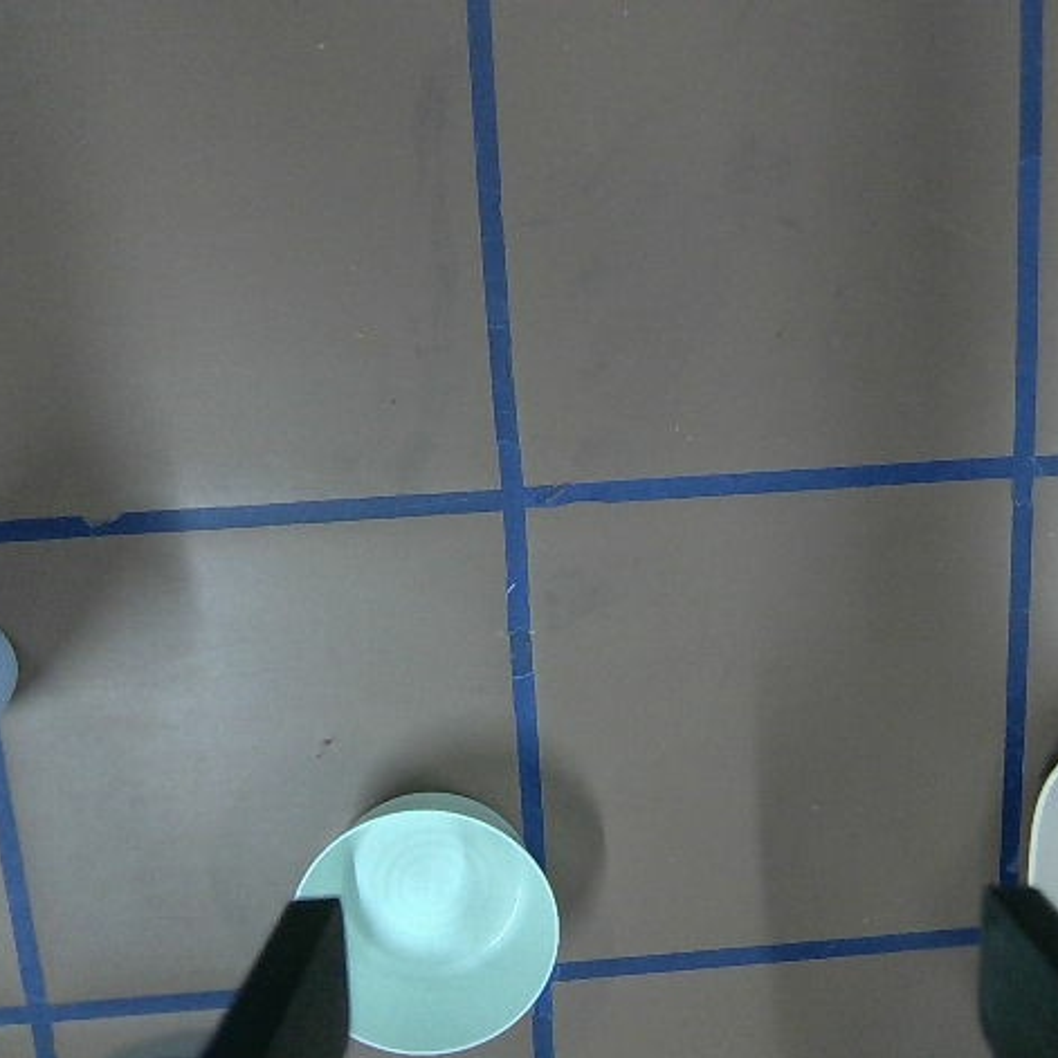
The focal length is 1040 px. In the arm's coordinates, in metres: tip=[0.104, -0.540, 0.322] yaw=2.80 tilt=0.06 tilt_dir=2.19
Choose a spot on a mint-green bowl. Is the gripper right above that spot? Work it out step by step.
Mint-green bowl: pixel (452, 922)
Where the gripper would land: (573, 576)
Offset right in the picture ≈ -0.062 m
Offset up in the picture ≈ -0.172 m
Picture right, in the arm's axes = (cos(yaw), sin(yaw)) = (cos(2.80), sin(2.80)) = (-0.942, 0.335)
Picture up, in the arm's axes = (-sin(yaw), cos(yaw)) = (-0.335, -0.942)
Move = offset right × picture right + offset up × picture up = -0.062 × (-0.942, 0.335) + (-0.172) × (-0.335, -0.942) = (0.116, 0.141) m
Goal = tip + move = (0.104, -0.540) + (0.116, 0.141) = (0.220, -0.399) m
Length of the move = √(0.116² + 0.141²) = 0.183 m
Lined up (within 0.02 m)? 0.183 ≥ 0.02, so no
